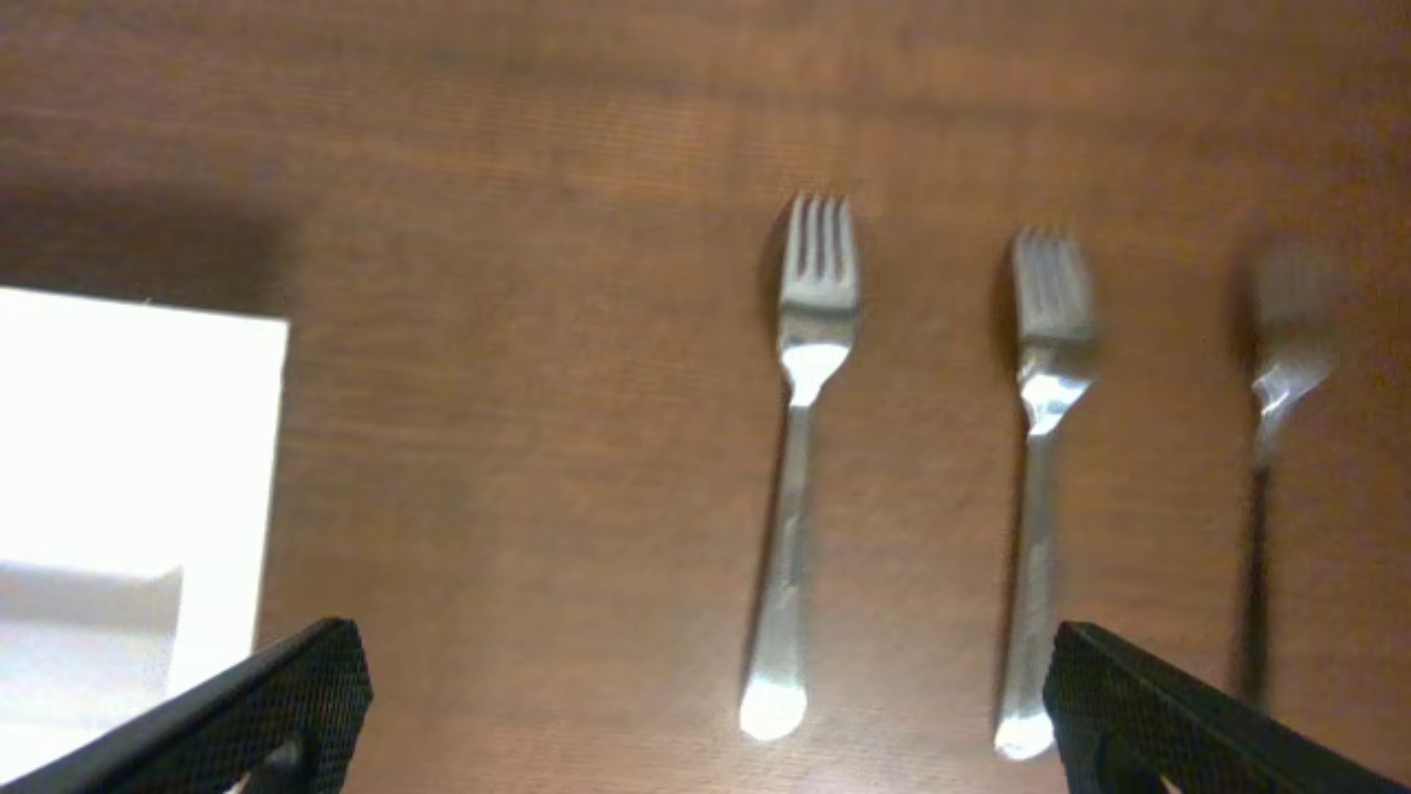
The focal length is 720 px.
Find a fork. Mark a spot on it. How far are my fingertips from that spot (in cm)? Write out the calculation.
Where the fingertips would meet: at (697, 657), depth: about 9.5 cm
Fork: at (821, 290), depth: about 25.0 cm
Ahead = object depth - fingertip depth = 25.0 - 9.5 = 15.5 cm
Right of the fingertips: about 4.3 cm
Down from the fingertips: about -7.1 cm
Total distance = sqrt(ahead^2 + right^2 + down^2) = sqrt(15.5^2 + 4.3^2 + (-7.1)^2) = 17.6 cm
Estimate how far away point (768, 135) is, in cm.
25.7
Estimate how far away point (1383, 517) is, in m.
0.266
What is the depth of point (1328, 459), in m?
0.265
